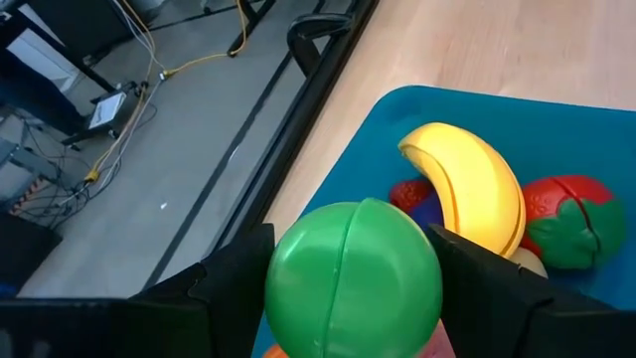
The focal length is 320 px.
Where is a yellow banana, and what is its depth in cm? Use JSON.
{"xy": [477, 184], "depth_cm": 14.0}
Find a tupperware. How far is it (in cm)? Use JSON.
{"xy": [586, 129], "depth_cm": 12.9}
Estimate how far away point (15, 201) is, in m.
2.50
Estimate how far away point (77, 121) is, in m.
2.87
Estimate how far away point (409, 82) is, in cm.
27.7
